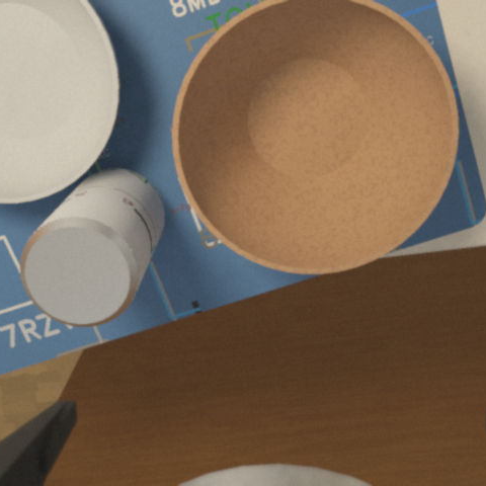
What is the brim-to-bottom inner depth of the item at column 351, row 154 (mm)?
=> 74 millimetres.
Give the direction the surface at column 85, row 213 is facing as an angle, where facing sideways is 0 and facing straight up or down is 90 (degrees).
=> 1°.
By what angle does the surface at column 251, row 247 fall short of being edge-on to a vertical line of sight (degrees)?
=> 10°.
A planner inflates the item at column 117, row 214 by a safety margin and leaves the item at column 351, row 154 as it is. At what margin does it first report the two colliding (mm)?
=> 32 millimetres.
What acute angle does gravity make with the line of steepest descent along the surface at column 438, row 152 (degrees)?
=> 15°.
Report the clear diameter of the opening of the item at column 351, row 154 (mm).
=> 159 millimetres.
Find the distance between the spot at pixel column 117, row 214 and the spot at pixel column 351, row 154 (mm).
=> 171 millimetres.
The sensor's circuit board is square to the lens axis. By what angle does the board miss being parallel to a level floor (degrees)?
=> 19°.
